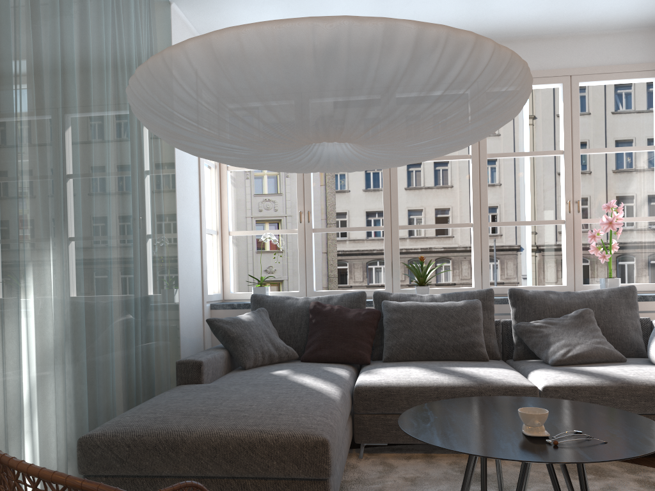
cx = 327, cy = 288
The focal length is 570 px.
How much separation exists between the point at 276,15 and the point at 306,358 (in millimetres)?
2339

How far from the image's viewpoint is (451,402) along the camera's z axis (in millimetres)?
2236

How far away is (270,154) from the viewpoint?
2.14 metres

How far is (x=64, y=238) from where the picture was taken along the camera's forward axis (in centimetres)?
241

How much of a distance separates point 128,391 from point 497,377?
1.95 meters

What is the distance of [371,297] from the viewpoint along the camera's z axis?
4.50 meters

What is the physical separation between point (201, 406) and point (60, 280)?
0.80m

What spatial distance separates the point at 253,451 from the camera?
6.69 feet

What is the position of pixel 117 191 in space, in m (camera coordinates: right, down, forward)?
(-1.07, -0.49, 2.89)

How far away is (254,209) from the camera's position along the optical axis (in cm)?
6313

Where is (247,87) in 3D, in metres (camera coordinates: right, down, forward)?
(-0.23, -0.57, 1.60)

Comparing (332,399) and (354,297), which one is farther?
(354,297)

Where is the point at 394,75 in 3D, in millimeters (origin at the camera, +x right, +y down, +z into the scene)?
(184, -583, 1554)

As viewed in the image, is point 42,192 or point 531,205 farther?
point 531,205

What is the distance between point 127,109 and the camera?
9.91 ft

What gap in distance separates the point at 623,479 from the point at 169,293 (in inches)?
105

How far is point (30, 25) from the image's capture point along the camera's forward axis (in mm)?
2213

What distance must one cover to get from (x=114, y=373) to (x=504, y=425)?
1.89 m

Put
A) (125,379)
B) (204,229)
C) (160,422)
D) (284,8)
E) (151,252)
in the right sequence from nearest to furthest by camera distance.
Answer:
(160,422) → (125,379) → (151,252) → (284,8) → (204,229)

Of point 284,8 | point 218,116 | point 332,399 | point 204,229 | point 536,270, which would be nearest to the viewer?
point 218,116

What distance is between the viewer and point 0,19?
2042mm

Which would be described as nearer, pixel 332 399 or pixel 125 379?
pixel 332 399

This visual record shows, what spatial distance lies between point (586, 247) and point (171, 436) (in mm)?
53045
